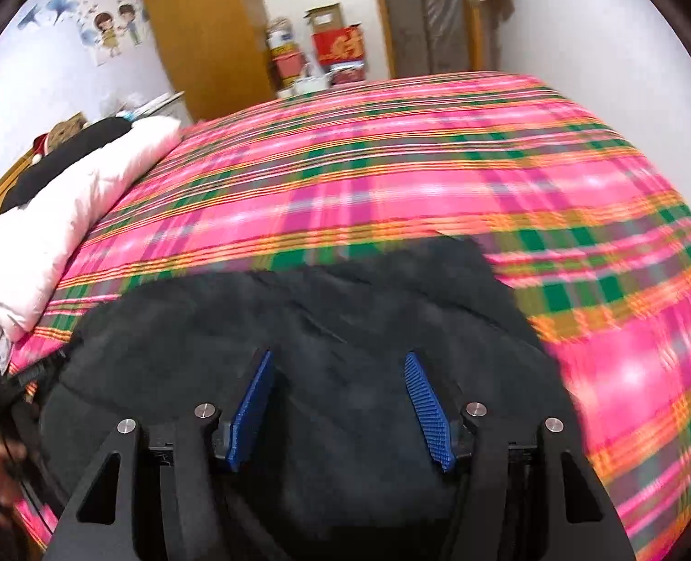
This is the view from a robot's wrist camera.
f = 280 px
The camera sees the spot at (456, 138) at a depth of 43.0 cm.
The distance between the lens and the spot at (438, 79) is 72.1 cm.
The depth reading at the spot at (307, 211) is 35.7 cm.
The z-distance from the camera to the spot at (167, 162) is 72.8 cm.
